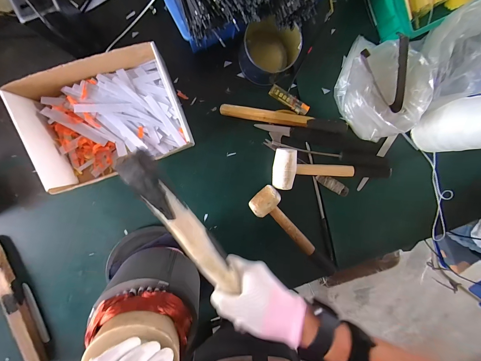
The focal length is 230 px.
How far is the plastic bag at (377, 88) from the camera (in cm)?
43.3
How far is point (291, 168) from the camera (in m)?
0.44
